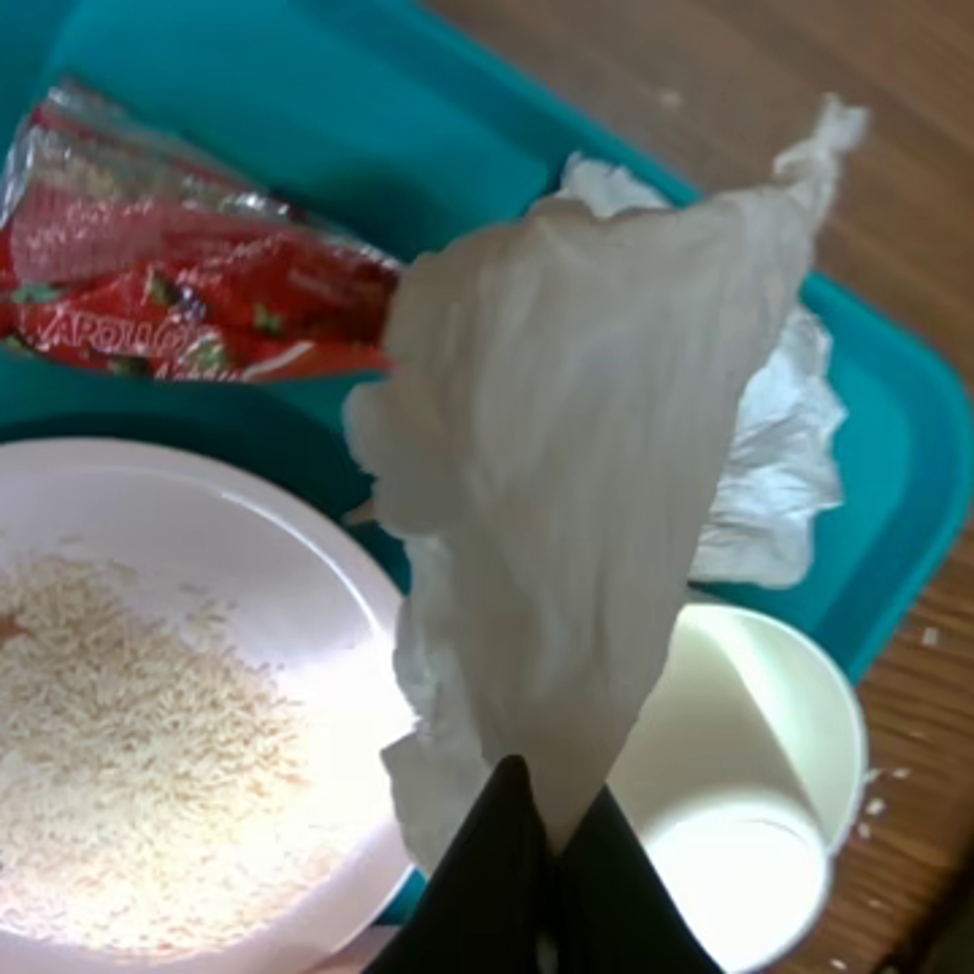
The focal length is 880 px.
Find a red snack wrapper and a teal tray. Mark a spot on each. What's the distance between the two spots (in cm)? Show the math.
Red snack wrapper: pixel (163, 271), depth ≈ 20.4 cm
Teal tray: pixel (334, 93), depth ≈ 22.5 cm
Offset in the image plane ≈ 6.2 cm
Depth offset = 22.5 − 20.4 = 2.1 cm
Total distance = √(offset in the image plane² + depth offset²) = √(6.2² + 2.1²) = 6.5 cm
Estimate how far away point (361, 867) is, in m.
0.280
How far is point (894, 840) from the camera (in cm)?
33.8
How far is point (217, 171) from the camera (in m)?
0.211
